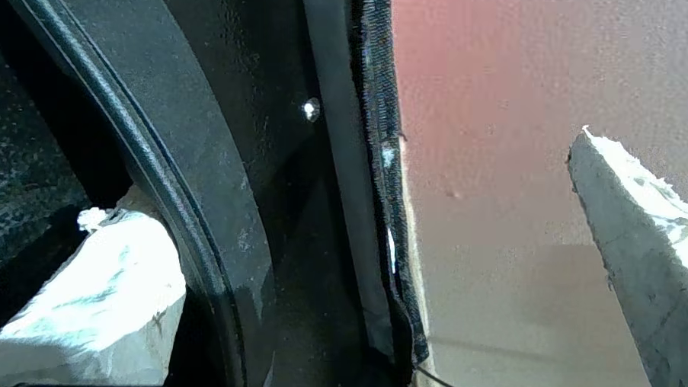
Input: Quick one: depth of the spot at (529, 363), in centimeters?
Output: Roughly 50.4 centimeters.
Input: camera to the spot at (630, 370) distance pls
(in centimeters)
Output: 42.9 centimeters.
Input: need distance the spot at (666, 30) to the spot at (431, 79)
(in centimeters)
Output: It comes to 15.5 centimeters.
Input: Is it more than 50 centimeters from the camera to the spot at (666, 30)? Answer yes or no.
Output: No
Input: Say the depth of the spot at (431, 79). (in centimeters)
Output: Maybe 37.3 centimeters.
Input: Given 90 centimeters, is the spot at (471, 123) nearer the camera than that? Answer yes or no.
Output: Yes
